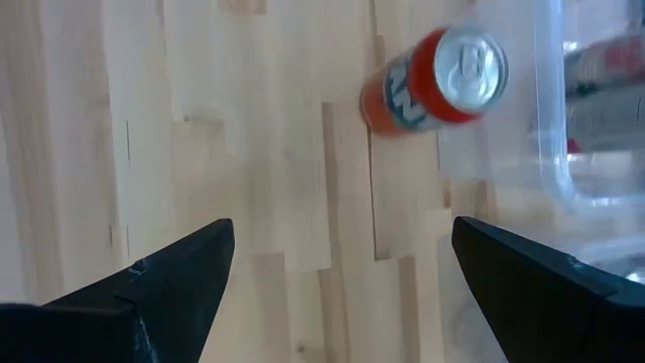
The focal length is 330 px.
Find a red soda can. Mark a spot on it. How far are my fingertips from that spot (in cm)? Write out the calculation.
Where the fingertips would meet: at (351, 236), depth ≈ 10.9 cm
Red soda can: at (439, 85), depth ≈ 19.8 cm
Forward = object depth - fingertip depth = 19.8 - 10.9 = 8.9 cm
Right of the fingertips ≈ 6.2 cm
Down from the fingertips ≈ -7.6 cm
Distance = √(forward² + right² + down²) = √(8.9² + 6.2² + (-7.6)²) = 13.2 cm
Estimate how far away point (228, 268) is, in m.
0.102
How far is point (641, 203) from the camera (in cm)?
20.0
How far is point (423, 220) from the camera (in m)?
0.332
